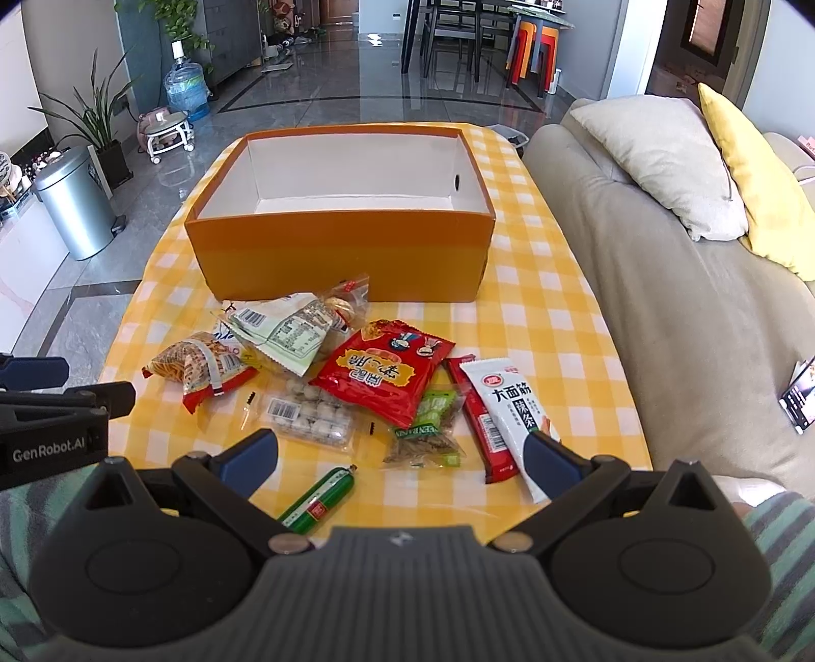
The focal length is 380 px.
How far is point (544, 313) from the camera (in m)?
0.41
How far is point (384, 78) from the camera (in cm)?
230.1
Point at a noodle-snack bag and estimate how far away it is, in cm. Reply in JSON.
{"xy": [199, 364], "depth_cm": 29.6}
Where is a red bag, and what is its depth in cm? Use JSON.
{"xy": [387, 372], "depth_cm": 31.4}
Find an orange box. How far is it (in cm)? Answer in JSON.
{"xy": [336, 250], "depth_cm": 34.7}
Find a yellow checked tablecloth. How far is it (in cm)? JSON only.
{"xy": [530, 326], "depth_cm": 39.6}
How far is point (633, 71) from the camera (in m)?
1.52
